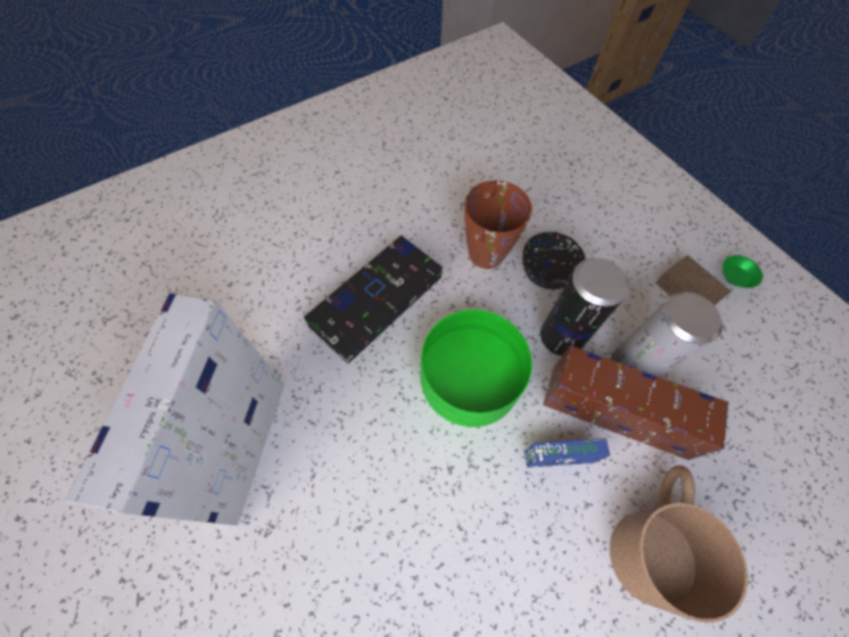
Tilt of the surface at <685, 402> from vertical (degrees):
90
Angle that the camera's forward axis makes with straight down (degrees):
27
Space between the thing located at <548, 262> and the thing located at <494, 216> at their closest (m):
0.015
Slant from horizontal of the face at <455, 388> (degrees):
0
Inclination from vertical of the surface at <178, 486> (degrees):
0
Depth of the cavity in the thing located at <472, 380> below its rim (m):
0.048
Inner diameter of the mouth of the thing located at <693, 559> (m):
0.082
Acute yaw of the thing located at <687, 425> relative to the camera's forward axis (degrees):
71
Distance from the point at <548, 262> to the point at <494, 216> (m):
0.092
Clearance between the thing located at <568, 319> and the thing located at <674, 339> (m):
0.033
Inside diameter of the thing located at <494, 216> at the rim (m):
0.075
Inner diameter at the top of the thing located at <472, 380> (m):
0.113
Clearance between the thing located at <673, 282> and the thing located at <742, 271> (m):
0.024
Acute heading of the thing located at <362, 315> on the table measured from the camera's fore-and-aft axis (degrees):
40
